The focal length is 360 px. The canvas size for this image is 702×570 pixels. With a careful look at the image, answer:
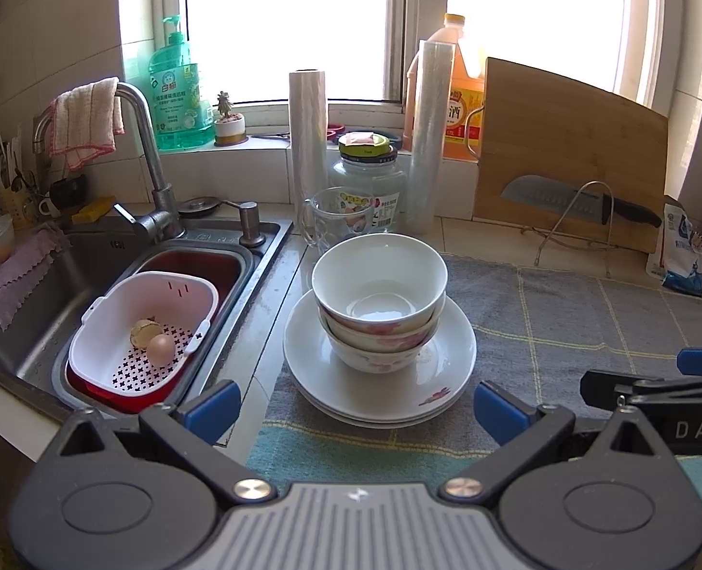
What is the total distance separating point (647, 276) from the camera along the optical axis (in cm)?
49.8

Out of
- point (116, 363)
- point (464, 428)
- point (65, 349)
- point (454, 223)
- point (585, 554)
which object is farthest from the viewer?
point (454, 223)

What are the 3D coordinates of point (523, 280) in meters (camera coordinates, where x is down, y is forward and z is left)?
(-0.008, 0.473, -0.246)

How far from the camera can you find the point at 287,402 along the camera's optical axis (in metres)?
0.315

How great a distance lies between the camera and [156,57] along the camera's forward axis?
20.70 inches

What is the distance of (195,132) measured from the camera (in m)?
0.615

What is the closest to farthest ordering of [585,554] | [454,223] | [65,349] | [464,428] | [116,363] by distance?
1. [585,554]
2. [464,428]
3. [65,349]
4. [116,363]
5. [454,223]

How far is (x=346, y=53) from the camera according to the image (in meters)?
0.607

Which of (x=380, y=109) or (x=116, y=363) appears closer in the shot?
(x=116, y=363)

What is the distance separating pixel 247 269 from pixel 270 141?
277mm

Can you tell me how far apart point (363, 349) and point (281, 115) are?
57.2 cm

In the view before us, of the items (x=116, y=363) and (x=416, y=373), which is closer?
(x=416, y=373)

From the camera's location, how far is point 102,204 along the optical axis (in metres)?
0.654

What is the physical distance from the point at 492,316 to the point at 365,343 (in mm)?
213

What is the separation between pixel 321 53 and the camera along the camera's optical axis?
2.009 feet

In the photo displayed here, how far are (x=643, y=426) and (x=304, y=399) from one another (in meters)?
0.292

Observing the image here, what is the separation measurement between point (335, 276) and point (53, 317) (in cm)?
71.3

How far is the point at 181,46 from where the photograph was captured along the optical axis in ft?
1.736

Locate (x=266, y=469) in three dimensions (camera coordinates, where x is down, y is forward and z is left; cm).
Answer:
(15.3, 26.5, 7.1)

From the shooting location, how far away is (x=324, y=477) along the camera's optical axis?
265 mm

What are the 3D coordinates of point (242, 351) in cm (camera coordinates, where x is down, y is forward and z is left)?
(7.2, 37.6, 11.8)

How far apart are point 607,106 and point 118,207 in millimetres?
813

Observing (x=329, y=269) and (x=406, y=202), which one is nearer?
(x=329, y=269)
